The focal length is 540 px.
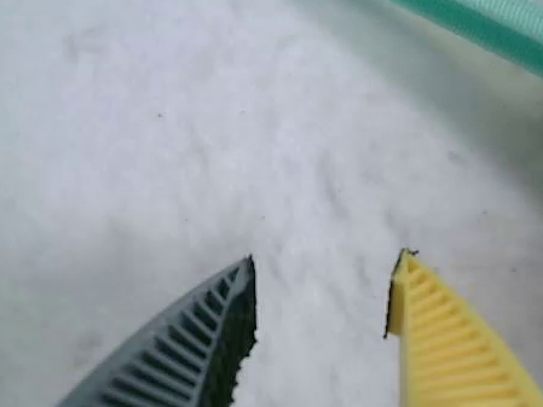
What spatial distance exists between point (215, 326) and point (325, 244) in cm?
8.2

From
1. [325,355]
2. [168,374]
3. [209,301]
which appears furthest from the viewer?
[325,355]

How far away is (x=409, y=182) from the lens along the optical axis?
18.5 cm

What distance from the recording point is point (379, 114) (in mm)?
192

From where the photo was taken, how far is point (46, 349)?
0.183 meters

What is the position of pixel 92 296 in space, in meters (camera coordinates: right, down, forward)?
(-0.059, 0.031, 0.185)

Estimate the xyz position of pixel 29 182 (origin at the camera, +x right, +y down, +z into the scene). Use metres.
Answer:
(-0.085, -0.007, 0.197)

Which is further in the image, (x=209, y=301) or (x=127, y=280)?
(x=127, y=280)

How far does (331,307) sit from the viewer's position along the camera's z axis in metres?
0.178

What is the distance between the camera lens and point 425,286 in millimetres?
117

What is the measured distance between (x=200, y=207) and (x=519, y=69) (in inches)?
4.89

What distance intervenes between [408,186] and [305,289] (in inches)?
1.95

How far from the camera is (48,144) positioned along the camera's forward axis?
0.200 m

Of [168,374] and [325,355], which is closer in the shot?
[168,374]

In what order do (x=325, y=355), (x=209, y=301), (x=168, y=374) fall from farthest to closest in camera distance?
(x=325, y=355) → (x=209, y=301) → (x=168, y=374)

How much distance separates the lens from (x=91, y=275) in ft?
0.614

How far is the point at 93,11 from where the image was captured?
0.212m

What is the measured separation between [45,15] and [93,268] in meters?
0.101

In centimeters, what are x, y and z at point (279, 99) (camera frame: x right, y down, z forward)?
(0.3, -3.8, 19.7)

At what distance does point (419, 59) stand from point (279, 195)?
72 mm

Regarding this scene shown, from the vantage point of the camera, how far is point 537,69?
16.7 centimetres

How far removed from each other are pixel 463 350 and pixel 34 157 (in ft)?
0.532

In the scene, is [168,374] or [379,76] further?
[379,76]
